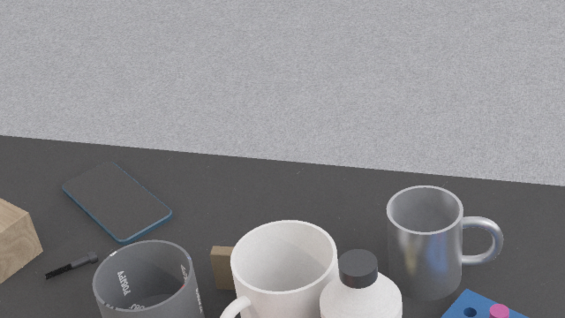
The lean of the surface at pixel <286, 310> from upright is 0 degrees.
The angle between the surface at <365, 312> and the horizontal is 54 degrees.
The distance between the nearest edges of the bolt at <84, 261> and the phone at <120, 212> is 26 millimeters.
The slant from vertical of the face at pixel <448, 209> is 0 degrees.
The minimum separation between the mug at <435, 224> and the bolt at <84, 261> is 299 millimeters.
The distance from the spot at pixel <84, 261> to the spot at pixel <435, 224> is 358 millimeters.
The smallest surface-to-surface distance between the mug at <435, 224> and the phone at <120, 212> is 249 millimeters.
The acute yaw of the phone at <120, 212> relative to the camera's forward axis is 35 degrees.
